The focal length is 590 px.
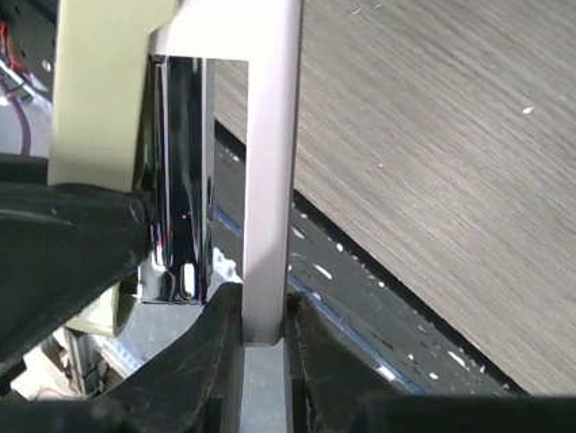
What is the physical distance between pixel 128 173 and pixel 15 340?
0.123 feet

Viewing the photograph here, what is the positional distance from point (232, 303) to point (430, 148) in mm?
163

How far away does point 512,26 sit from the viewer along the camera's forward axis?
203mm

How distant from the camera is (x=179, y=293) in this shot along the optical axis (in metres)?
0.124

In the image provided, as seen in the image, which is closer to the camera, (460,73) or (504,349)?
(460,73)

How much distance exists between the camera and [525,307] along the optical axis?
274 millimetres

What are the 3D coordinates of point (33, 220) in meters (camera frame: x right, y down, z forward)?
(-0.046, 0.001, 0.104)

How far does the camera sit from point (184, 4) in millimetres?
109

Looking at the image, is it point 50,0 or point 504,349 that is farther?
point 50,0

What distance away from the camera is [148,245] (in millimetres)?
115

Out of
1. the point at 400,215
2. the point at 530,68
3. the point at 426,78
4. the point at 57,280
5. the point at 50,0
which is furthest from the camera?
the point at 50,0

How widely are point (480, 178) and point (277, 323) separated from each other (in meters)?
0.160

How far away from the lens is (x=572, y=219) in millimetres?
231

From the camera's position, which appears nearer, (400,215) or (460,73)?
(460,73)

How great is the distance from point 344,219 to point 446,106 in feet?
0.330

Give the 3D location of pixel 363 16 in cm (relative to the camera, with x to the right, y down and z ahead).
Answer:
(3.1, -8.1, 24.0)

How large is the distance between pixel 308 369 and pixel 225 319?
2.7 cm

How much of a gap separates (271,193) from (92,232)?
0.112 feet

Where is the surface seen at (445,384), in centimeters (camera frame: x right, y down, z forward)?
(2.1, 2.3, 7.9)

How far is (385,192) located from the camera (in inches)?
11.40

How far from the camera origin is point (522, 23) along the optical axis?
20.1 cm

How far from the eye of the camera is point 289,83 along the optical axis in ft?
0.354

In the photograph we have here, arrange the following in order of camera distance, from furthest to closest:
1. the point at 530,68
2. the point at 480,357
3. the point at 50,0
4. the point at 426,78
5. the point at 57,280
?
the point at 50,0, the point at 480,357, the point at 426,78, the point at 530,68, the point at 57,280
